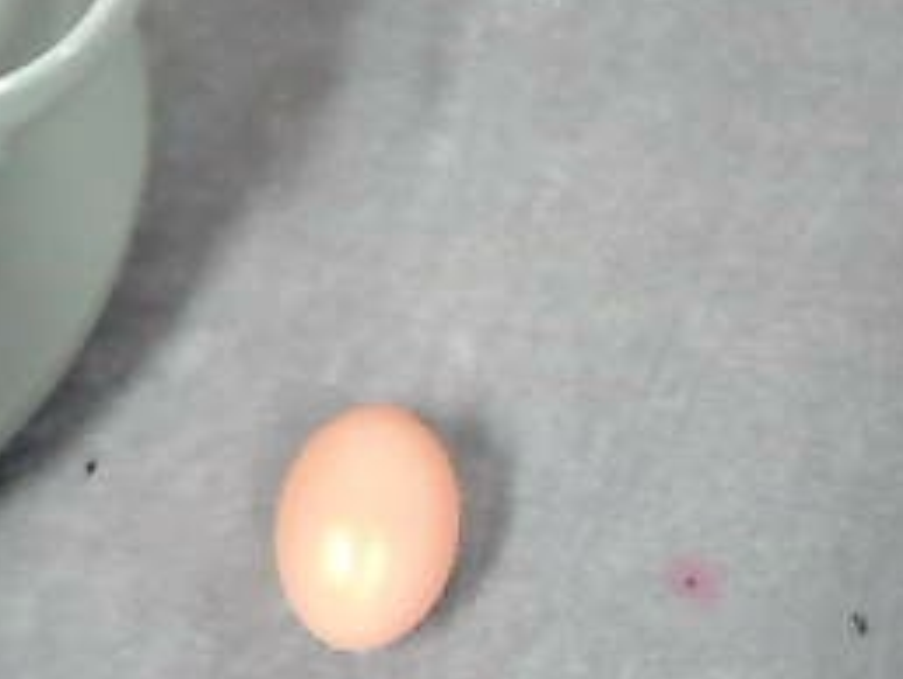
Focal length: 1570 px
(1) Does the egg measure less than 0.023 m from side to side? Answer in JSON.
Solution: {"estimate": false}
